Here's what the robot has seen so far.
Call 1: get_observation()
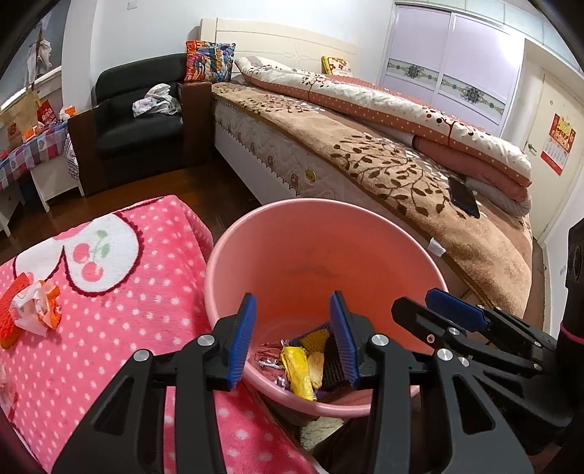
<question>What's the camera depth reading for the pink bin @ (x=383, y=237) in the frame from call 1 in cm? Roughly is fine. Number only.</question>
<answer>25</answer>
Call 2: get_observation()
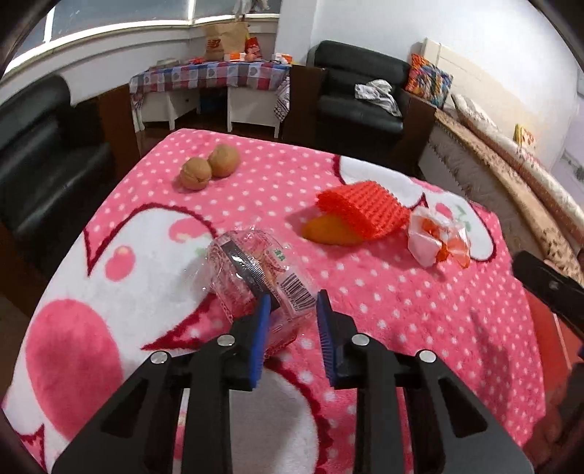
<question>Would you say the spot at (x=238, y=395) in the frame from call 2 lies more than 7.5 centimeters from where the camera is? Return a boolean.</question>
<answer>True</answer>
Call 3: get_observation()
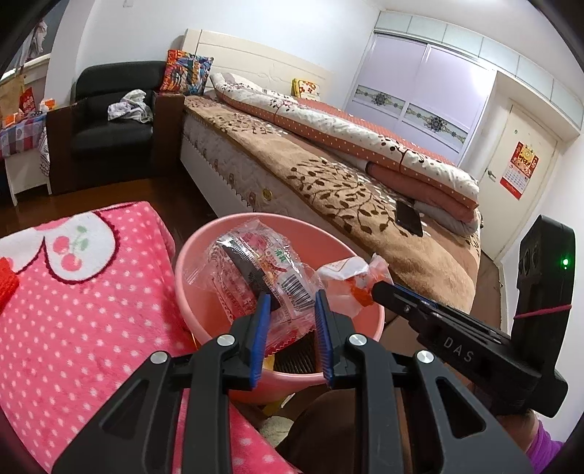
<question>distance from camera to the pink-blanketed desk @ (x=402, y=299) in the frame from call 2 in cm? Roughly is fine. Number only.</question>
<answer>16</answer>
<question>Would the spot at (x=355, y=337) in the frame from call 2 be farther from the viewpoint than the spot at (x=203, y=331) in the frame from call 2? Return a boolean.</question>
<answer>False</answer>
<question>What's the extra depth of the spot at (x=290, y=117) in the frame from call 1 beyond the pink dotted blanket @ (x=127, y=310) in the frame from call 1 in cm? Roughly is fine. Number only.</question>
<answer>49</answer>
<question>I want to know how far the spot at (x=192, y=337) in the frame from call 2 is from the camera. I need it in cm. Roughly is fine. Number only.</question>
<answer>12</answer>
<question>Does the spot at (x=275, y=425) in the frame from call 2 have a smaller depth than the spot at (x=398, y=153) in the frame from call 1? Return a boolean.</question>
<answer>True</answer>
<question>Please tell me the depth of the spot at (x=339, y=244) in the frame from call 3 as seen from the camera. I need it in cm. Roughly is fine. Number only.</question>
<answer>30</answer>
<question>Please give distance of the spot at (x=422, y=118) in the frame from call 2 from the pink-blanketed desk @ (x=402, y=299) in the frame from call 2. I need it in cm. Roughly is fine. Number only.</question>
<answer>137</answer>
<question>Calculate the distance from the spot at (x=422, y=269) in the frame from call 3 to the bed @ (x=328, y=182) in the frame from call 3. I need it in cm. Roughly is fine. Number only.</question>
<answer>30</answer>
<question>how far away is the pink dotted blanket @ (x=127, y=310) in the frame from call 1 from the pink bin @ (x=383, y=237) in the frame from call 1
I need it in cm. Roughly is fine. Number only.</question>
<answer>28</answer>
